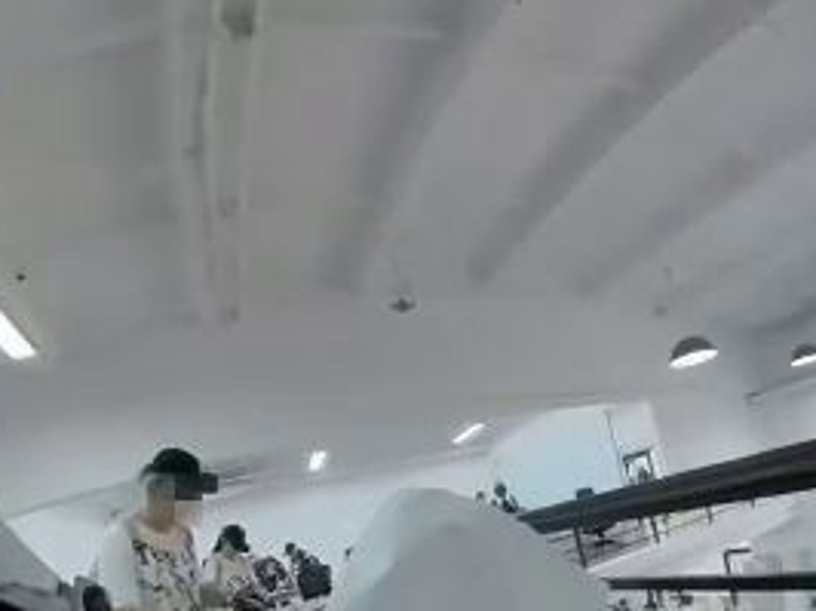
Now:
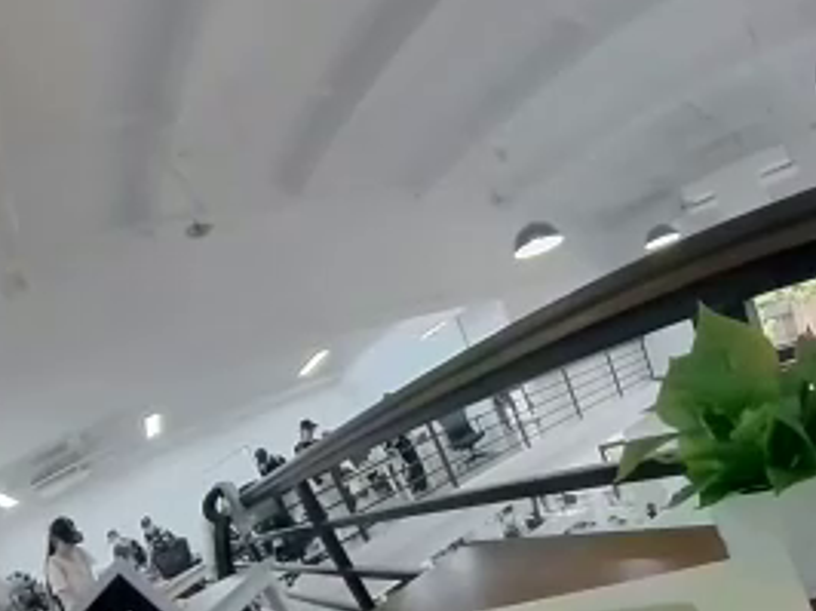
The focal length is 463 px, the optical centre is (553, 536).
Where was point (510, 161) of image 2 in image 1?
[674, 276]
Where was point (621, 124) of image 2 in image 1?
[778, 249]
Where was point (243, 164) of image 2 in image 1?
[444, 253]
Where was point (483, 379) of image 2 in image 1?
[690, 497]
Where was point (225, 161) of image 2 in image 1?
[429, 248]
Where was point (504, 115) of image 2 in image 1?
[674, 235]
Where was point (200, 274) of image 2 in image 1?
[392, 341]
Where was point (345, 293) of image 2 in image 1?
[513, 377]
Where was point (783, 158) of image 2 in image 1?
out of view
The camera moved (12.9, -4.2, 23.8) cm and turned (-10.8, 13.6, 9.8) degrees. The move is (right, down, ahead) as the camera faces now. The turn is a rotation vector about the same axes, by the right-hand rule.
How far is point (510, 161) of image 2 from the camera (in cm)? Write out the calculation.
Match in image 1: (674, 276)
Lens distortion: too large to triangulate
Depth: about 384.0 cm
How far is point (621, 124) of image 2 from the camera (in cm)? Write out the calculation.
Match in image 1: (778, 249)
Lens distortion: too large to triangulate
Depth: about 364.0 cm
